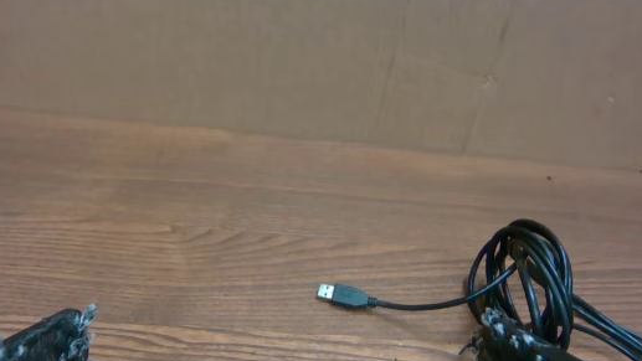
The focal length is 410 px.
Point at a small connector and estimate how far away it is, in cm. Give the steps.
Position in the image: (347, 297)
Endpoints: (319, 287), (373, 305)
Size in pixels = sqrt((373 - 319)^2 + (305 - 287)^2) = 57 px
Actual size ≈ 4.6 cm
Distance from the camera = focal length * actual size / size in pixels = 410 * 4.6 / 57 = 33.1 cm
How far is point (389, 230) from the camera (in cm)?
43.2
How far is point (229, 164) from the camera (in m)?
0.524
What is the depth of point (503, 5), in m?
0.535
